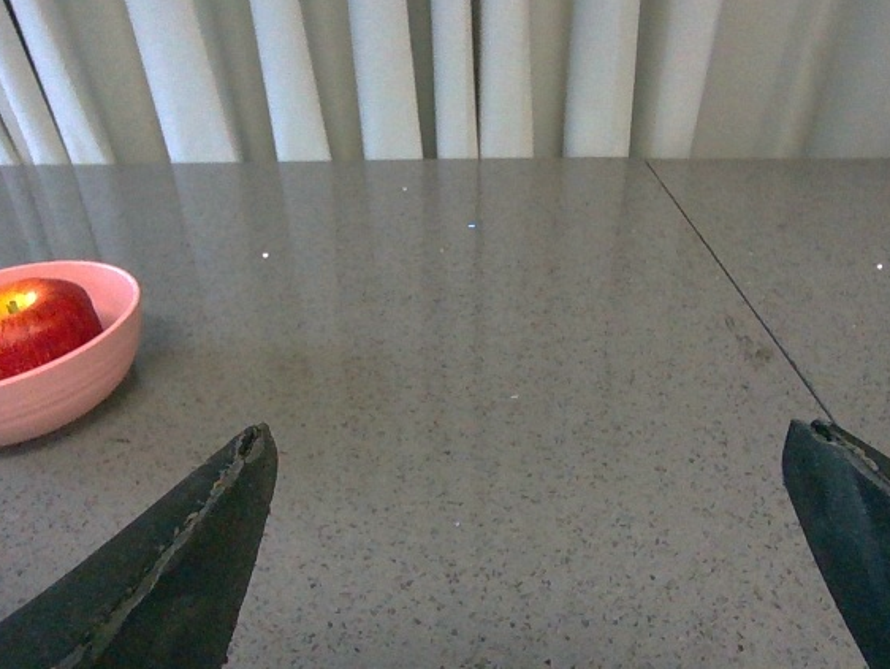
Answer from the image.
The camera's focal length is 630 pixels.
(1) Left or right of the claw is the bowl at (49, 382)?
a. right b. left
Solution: b. left
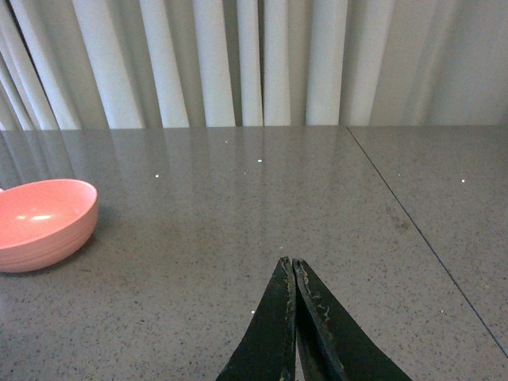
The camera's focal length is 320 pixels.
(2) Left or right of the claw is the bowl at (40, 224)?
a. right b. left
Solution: b. left
